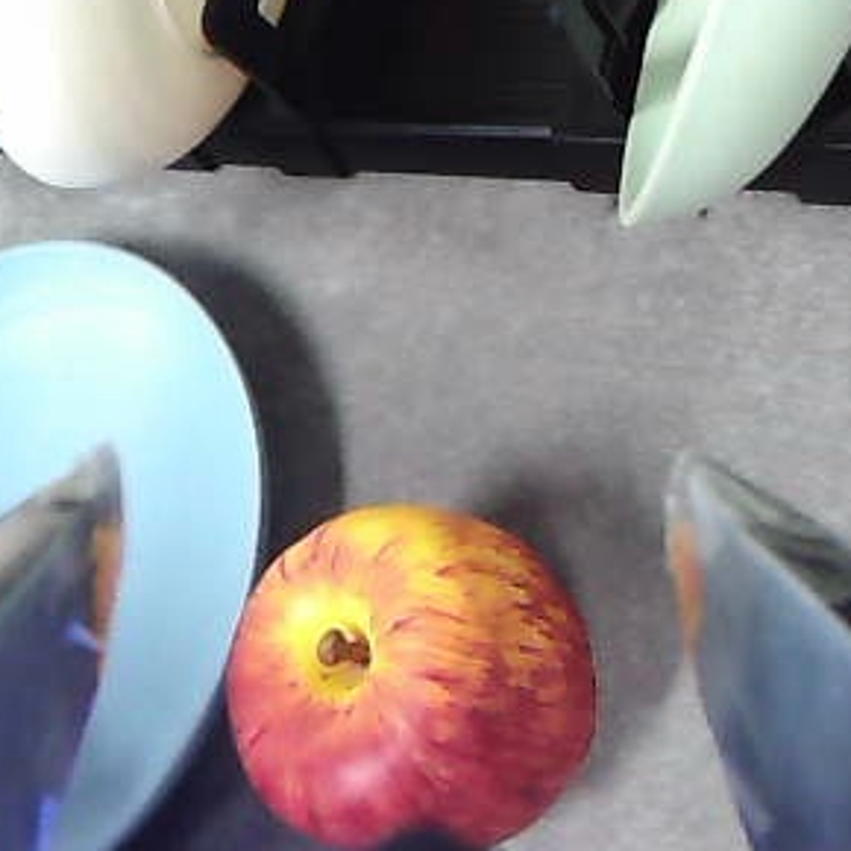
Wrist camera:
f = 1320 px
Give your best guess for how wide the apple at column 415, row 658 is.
~76 millimetres

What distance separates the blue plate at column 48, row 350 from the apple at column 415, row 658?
~218 millimetres

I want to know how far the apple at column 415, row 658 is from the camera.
~251 millimetres

